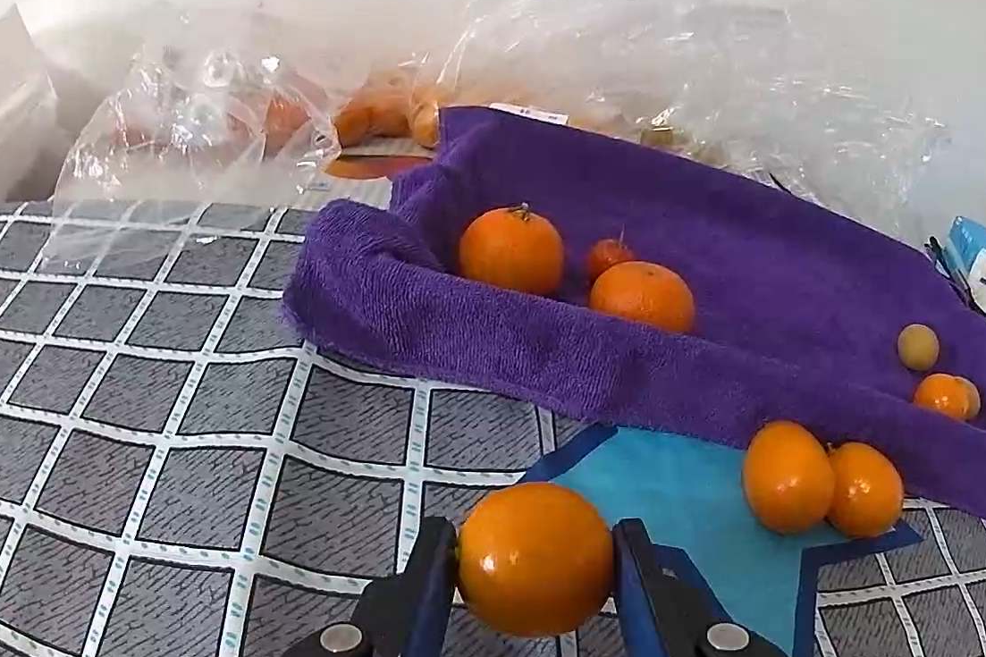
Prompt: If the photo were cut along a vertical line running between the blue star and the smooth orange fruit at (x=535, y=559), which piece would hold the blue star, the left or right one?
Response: right

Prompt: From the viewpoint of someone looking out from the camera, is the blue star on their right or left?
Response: right

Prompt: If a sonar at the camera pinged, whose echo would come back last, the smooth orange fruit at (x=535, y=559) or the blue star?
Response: the blue star

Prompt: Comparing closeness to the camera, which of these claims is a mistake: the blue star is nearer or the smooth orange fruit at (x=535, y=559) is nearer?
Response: the blue star is nearer

